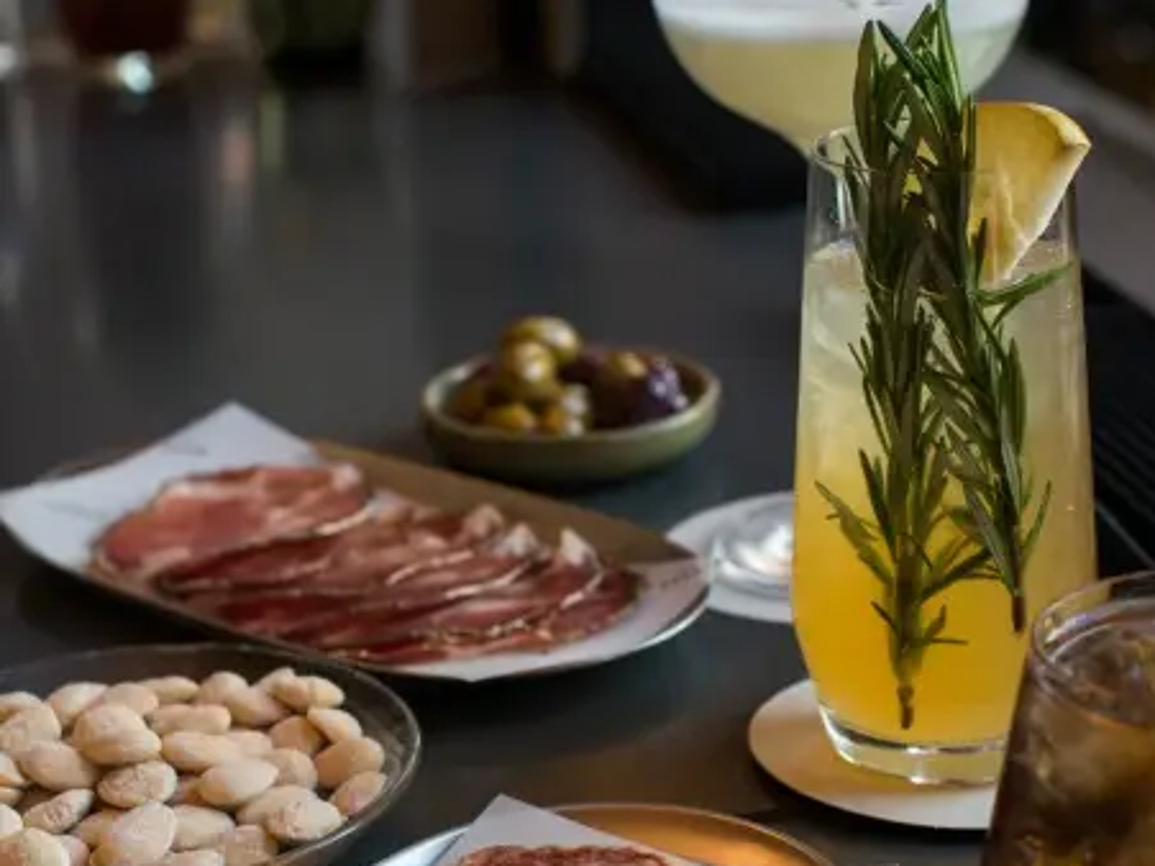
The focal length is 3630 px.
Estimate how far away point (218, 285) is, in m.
1.340
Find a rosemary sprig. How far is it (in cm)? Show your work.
Position in the image: (933, 357)
Endpoints: (912, 721), (923, 14)
Size in the image = √((923 - 912)² + (721 - 14)²) = 707 px
Real size ≈ 15.8 cm
Distance = focal length · real size / size in the image = 3630 · 15.8 / 707 = 81.1 cm
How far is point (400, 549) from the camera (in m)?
0.968
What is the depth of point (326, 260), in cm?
137.9
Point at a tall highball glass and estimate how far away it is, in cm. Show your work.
Position in the image: (923, 485)
Endpoints: (851, 131), (933, 782)
Size in the image = √((933 - 851)² + (782 - 131)²) = 656 px
Real size ≈ 15.1 cm
Distance = focal length · real size / size in the image = 3630 · 15.1 / 656 = 83.6 cm
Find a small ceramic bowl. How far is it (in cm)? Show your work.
Position in the image: (569, 449)
Endpoints: (428, 439), (710, 429)
Size in the image = √((710 - 428)² + (439 - 429)²) = 282 px
Real size ≈ 8.2 cm
Distance = focal length · real size / size in the image = 3630 · 8.2 / 282 = 105.6 cm
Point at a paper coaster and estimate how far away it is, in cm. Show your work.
Position in the image: (846, 782)
Endpoints: (751, 726), (984, 828)
Size in the image = √((984 - 751)² + (828 - 726)²) = 254 px
Real size ≈ 6.1 cm
Distance = focal length · real size / size in the image = 3630 · 6.1 / 254 = 87.2 cm
